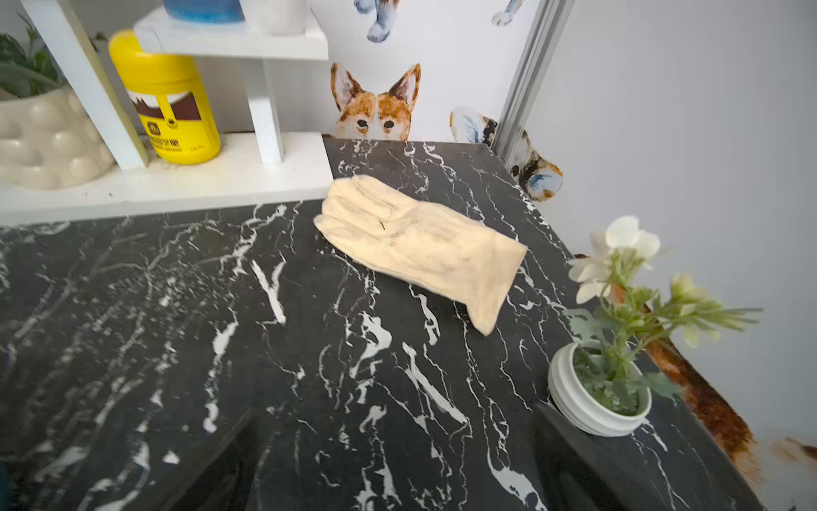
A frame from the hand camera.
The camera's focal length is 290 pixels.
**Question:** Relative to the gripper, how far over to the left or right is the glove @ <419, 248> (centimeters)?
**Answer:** 2.3 cm to the right

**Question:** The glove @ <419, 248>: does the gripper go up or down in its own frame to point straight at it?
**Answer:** down

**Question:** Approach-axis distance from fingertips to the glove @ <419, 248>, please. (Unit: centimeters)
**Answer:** 23.1 cm

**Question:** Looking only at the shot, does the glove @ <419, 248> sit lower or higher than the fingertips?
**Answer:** higher

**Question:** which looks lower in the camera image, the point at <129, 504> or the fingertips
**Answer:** the point at <129, 504>

